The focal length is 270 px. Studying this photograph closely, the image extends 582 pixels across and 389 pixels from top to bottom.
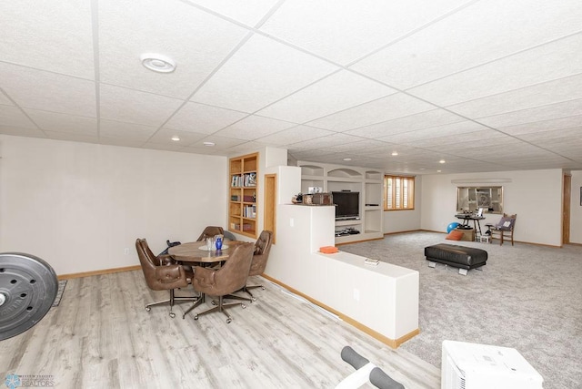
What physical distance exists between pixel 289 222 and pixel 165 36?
3.19m

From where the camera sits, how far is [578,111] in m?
2.52

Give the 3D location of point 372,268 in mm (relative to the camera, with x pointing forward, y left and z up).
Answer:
(3047, -928, -840)

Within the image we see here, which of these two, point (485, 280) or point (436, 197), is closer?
point (485, 280)

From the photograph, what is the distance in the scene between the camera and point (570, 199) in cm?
802

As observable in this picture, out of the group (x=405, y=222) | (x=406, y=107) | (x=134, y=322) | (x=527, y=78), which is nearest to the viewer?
(x=527, y=78)

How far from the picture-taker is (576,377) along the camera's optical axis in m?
2.27

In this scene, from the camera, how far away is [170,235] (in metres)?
5.52

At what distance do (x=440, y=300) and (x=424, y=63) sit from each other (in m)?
3.49

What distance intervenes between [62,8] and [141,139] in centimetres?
336

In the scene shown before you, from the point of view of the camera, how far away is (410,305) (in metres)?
2.89

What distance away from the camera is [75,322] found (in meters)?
3.14

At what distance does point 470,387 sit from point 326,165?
643 cm

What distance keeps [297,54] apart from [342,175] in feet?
23.4

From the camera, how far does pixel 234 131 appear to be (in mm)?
3557

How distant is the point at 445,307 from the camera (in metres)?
3.63

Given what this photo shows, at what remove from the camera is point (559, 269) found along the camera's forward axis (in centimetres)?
547

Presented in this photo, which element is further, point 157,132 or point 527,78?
point 157,132

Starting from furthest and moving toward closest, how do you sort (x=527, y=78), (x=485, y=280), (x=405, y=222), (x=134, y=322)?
(x=405, y=222)
(x=485, y=280)
(x=134, y=322)
(x=527, y=78)

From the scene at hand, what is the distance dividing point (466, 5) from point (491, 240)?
9.42 metres

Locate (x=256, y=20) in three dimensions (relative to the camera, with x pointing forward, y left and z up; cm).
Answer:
(127, 16, 83)

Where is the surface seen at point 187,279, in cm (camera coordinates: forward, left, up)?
(368, 142, -116)

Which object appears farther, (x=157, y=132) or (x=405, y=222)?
(x=405, y=222)
